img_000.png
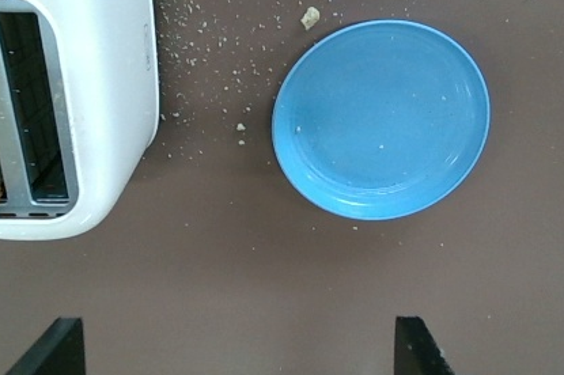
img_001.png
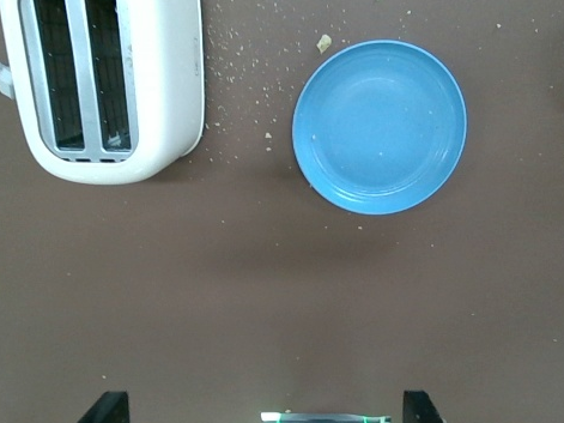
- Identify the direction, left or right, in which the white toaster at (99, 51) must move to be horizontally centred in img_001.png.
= right
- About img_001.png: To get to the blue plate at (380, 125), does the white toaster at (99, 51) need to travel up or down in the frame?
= down
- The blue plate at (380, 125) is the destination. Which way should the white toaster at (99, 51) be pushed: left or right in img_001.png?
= right
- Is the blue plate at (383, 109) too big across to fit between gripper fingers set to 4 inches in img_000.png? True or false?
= true
